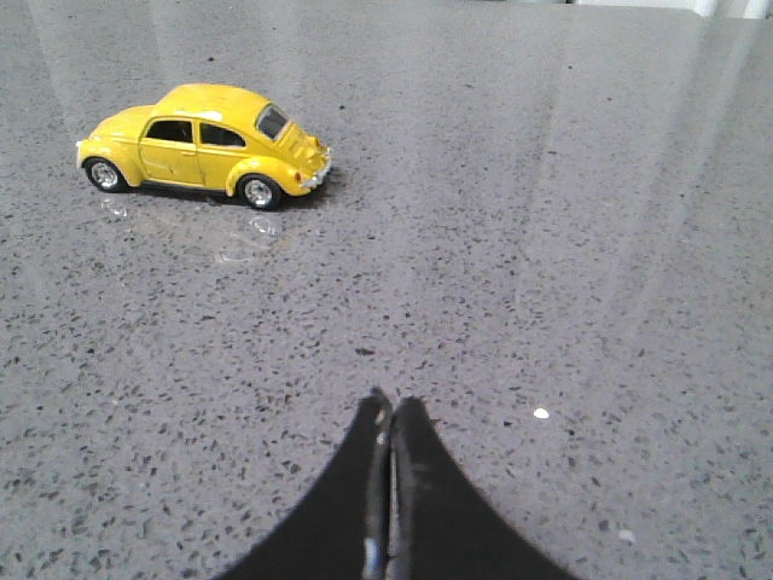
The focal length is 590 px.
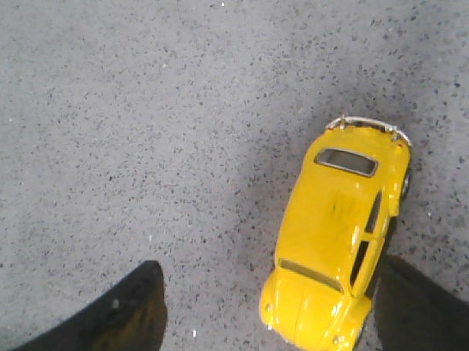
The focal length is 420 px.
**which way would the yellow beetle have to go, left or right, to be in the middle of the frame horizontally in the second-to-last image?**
Right

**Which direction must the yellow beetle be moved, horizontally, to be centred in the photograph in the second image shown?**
Left

